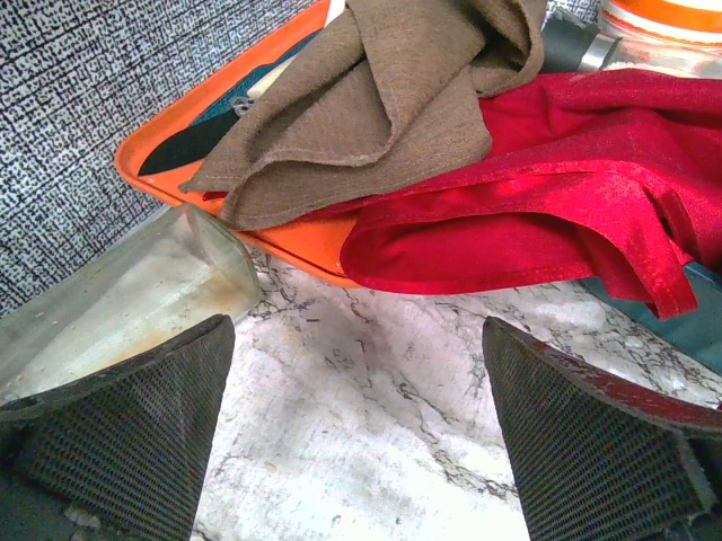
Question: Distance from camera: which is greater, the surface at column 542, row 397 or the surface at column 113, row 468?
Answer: The surface at column 542, row 397

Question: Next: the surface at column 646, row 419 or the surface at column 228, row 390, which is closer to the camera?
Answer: The surface at column 646, row 419

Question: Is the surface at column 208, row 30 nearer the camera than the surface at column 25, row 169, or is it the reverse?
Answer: The surface at column 25, row 169

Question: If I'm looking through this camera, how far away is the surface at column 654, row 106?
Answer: 9.0 inches

